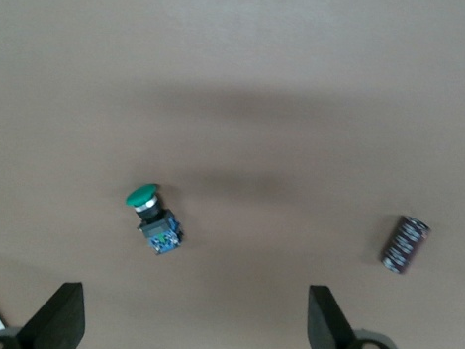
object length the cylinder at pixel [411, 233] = 0.066 m
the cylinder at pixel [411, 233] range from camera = 0.427 m
